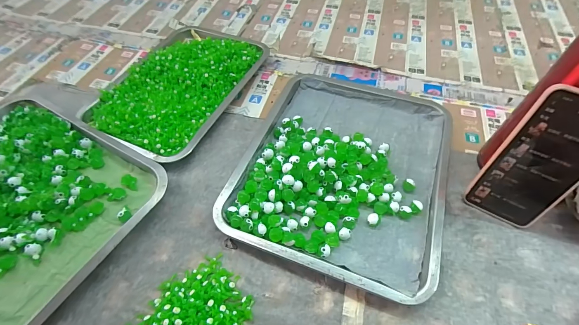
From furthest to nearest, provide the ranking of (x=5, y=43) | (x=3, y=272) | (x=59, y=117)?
1. (x=5, y=43)
2. (x=59, y=117)
3. (x=3, y=272)

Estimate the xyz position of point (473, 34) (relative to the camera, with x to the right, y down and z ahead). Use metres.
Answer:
(0.375, -0.261, 0.593)

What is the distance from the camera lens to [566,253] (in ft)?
1.10

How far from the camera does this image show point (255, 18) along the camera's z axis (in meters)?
0.64

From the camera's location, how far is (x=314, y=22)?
62.8 centimetres

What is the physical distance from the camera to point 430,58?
1.810ft

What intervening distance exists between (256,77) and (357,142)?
23.1cm

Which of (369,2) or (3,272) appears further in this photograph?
(369,2)

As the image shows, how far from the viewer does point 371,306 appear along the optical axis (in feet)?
0.99

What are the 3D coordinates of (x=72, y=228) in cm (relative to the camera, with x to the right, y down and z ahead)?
(-26.8, 8.2, 34.8)

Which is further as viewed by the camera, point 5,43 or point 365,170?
point 5,43

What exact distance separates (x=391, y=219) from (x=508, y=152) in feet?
0.47

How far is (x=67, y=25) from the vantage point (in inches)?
24.92

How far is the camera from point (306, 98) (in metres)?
0.48

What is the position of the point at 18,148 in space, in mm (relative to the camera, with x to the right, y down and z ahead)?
(-380, -19, 397)

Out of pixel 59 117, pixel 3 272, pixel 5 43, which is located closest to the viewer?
pixel 3 272

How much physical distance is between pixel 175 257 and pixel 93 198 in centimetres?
14.4

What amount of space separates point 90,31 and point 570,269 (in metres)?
0.90

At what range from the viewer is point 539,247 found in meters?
0.34

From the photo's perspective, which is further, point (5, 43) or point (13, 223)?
point (5, 43)

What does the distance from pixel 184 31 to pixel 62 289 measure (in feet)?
1.63

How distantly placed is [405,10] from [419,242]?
1.780 ft

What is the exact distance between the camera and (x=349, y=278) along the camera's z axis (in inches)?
11.76
